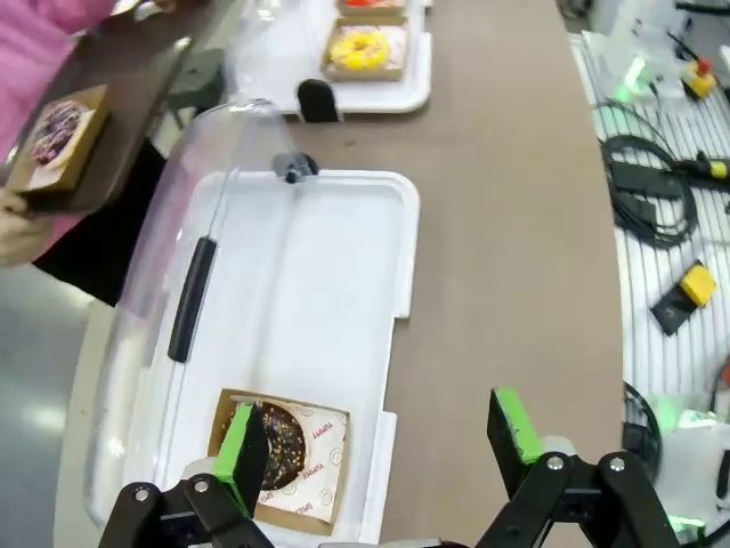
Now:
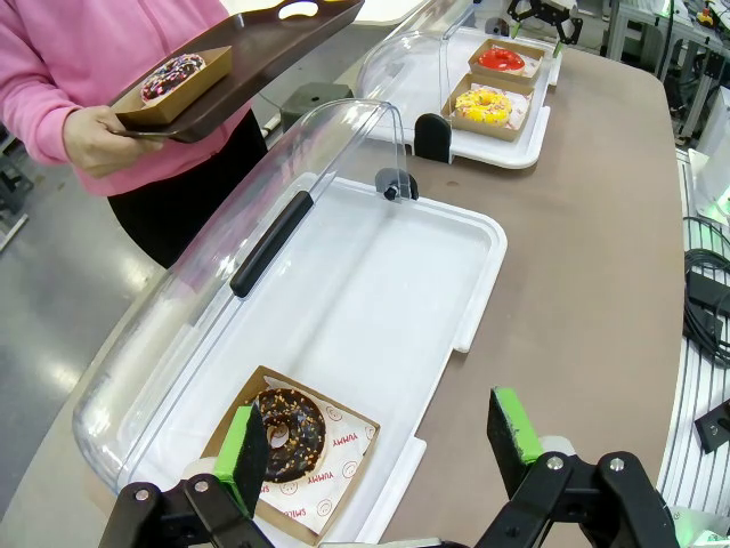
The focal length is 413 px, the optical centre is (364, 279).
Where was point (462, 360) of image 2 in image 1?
[406, 324]
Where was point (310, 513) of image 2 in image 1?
[316, 505]
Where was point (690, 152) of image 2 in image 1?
[585, 34]
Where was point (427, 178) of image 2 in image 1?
[323, 147]
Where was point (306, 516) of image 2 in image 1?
[313, 509]
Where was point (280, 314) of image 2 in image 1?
[223, 330]
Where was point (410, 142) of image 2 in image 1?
[296, 111]
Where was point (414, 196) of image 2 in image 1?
[315, 172]
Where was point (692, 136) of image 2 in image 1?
[584, 7]
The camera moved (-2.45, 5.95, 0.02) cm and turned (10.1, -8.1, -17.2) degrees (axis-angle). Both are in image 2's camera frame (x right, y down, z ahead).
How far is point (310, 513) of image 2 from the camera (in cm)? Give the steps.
Match in image 1: (316, 505)
Lens distortion: too large to triangulate
Estimated depth: about 34.9 cm
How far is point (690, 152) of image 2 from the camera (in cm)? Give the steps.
Match in image 1: (585, 34)
Lens distortion: too large to triangulate
Estimated depth: about 74.4 cm
